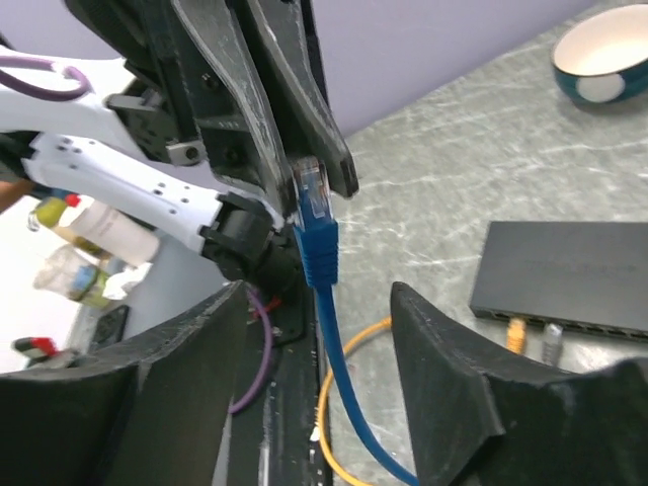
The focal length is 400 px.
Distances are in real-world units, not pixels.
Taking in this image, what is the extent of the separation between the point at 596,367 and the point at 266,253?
354mm

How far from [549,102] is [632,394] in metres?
0.560

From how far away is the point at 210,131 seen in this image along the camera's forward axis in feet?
0.524

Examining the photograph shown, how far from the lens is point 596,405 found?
37 millimetres

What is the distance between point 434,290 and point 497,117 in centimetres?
26.3

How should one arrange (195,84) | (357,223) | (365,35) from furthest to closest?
(365,35) → (357,223) → (195,84)

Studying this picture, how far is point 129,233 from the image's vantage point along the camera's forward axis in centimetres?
75.7

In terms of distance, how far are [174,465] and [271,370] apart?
416 millimetres

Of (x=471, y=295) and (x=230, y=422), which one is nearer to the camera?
(x=471, y=295)

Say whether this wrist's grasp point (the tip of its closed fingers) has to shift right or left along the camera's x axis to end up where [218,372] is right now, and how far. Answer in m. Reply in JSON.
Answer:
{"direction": "left", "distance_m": 0.026}

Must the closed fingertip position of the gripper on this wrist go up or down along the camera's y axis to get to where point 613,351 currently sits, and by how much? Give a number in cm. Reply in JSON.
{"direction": "down", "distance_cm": 7.0}

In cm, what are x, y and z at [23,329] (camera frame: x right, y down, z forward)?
(-67.8, 19.6, 86.8)

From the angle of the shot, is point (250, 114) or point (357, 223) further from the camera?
point (357, 223)

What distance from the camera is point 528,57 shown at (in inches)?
22.34

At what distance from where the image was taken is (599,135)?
432mm

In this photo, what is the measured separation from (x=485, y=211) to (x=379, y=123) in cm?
28.7

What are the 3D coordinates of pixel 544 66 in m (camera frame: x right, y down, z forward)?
(0.290, -0.238, 0.539)

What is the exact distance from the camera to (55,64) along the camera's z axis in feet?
1.035

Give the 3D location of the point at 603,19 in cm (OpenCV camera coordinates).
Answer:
(31.0, -25.1, 44.8)

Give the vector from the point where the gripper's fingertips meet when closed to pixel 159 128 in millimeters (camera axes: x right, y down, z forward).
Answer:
(-115, -97, 128)

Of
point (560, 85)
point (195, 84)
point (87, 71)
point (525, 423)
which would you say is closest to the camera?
point (525, 423)

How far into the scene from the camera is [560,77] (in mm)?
441

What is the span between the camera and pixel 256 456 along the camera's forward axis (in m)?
0.424

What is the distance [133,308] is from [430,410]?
761 millimetres

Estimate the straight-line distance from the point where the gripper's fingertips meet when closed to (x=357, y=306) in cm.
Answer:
33.2

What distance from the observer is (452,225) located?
0.468 m

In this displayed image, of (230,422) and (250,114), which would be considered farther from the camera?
(230,422)
